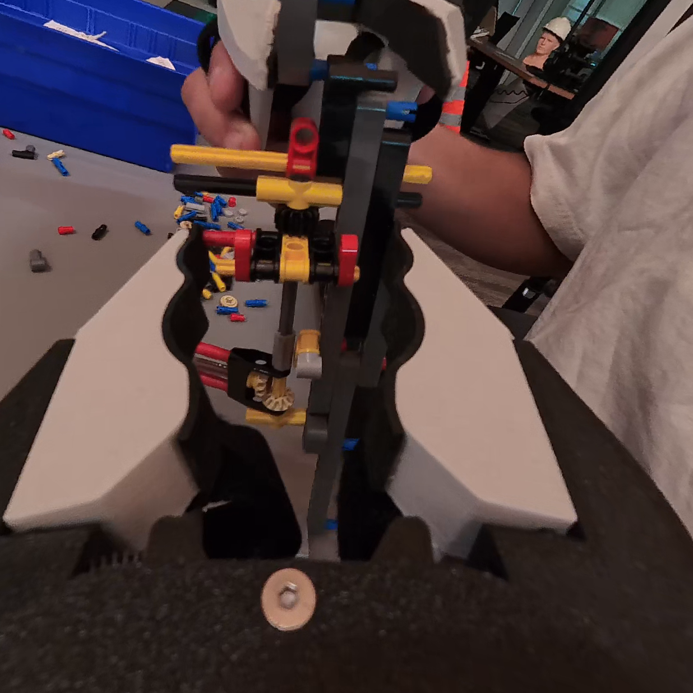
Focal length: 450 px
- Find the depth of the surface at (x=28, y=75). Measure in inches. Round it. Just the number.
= 13
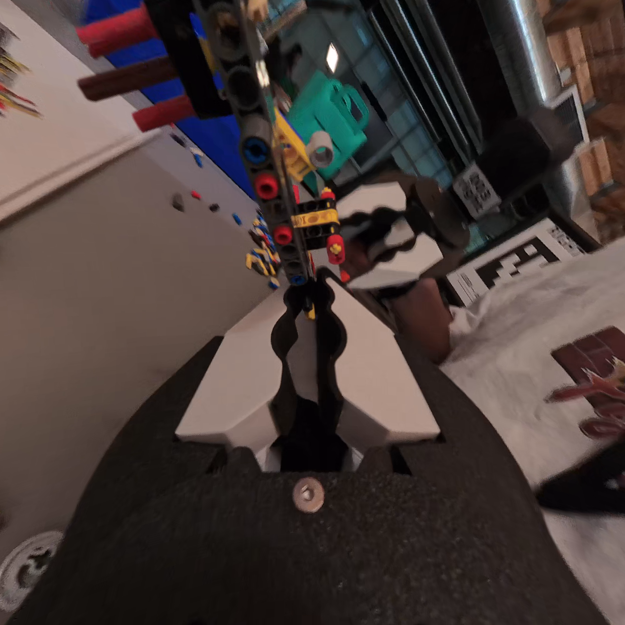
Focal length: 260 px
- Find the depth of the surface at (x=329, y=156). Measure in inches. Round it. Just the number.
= 3
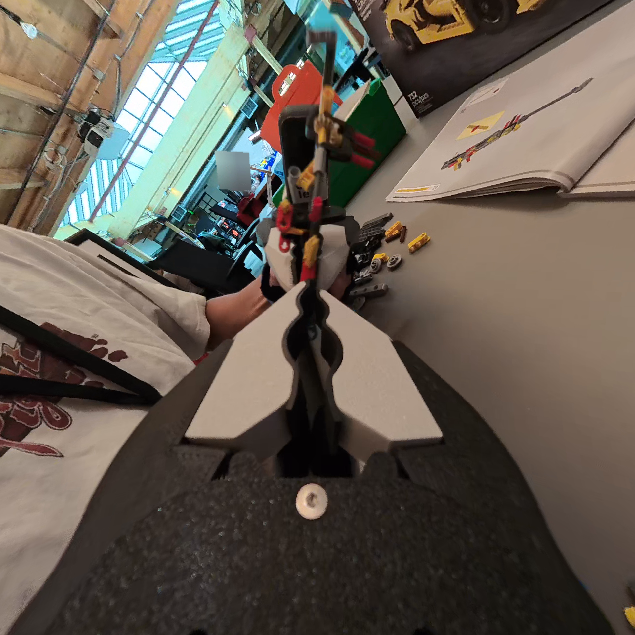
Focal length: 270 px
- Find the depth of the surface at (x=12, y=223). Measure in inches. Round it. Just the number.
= 161
